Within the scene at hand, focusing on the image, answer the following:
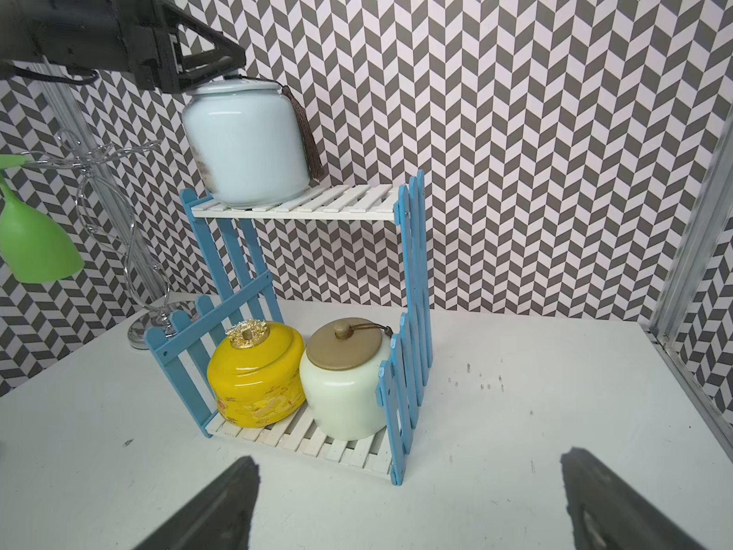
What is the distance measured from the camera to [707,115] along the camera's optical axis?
399mm

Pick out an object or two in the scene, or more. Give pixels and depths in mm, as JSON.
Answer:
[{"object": "yellow canister", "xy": [257, 376], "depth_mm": 394}, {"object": "shelf", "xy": [339, 200], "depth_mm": 359}, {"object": "pale blue canister", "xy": [245, 142], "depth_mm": 337}, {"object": "cream canister", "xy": [343, 395], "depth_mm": 358}]

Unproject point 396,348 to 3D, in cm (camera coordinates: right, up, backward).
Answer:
(3.3, -7.1, -31.4)

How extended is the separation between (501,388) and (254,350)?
36.1 centimetres

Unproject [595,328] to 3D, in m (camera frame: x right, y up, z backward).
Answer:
(0.433, -0.094, -0.545)

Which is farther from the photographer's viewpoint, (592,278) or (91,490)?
(592,278)

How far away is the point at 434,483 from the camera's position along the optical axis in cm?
34.7

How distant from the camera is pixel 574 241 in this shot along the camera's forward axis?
0.520 metres

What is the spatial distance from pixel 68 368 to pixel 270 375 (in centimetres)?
46.5

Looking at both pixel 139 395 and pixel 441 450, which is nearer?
pixel 441 450

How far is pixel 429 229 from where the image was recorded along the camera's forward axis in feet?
1.924

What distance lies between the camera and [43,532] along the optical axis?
0.361m

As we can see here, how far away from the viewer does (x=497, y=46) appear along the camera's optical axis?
43.9cm

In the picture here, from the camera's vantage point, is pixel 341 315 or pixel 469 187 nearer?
pixel 469 187

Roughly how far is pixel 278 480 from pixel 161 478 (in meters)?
0.151

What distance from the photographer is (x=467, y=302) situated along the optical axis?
24.78 inches

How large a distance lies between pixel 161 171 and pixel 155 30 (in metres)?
0.493

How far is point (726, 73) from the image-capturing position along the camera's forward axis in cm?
37.7
